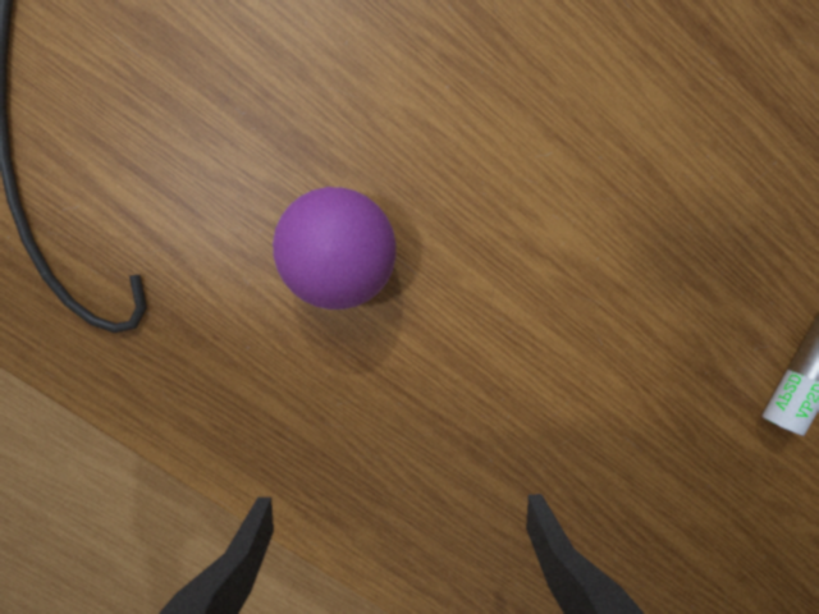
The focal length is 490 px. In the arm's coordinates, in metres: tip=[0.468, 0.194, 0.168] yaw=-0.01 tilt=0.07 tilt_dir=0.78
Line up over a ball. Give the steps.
Ball: at (334, 248)
Spot straight below the gripper: (390, 387)
Error right in the picture: about -0.024 m
Error up in the picture: about 0.081 m
Picture right, in the arm's axes = (cos(yaw), sin(yaw)) = (cos(-0.01), sin(-0.01)) = (1.000, -0.010)
Picture up, in the arm's axes = (-sin(yaw), cos(yaw)) = (0.010, 1.000)
Move = error right * picture right + error up * picture up = -0.024 * (1.000, -0.010) + 0.081 * (0.010, 1.000) = (-0.023, 0.081) m
New position = tip + move = (0.468, 0.194) + (-0.023, 0.081) = (0.445, 0.275) m
Length of the move = sqrt((-0.023)^2 + 0.081^2) = 0.084 m
Already lined up (within 0.02 m)? 0.084 >= 0.02, so no
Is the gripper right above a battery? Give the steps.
Battery: at (799, 388)
Spot straight below the gripper: (390, 387)
Error right in the picture: about 0.225 m
Error up in the picture: about 0.000 m
Picture right, in the arm's axes = (cos(yaw), sin(yaw)) = (cos(-0.01), sin(-0.01)) = (1.000, -0.010)
Picture up, in the arm's axes = (-sin(yaw), cos(yaw)) = (0.010, 1.000)
Move = error right * picture right + error up * picture up = 0.225 * (1.000, -0.010) + 0.000 * (0.010, 1.000) = (0.225, -0.002) m
New position = tip + move = (0.468, 0.194) + (0.225, -0.002) = (0.693, 0.192) m
Length of the move = sqrt(0.225^2 + (-0.002)^2) = 0.225 m
Lined up (within 0.02 m)? 0.225 >= 0.02, so no
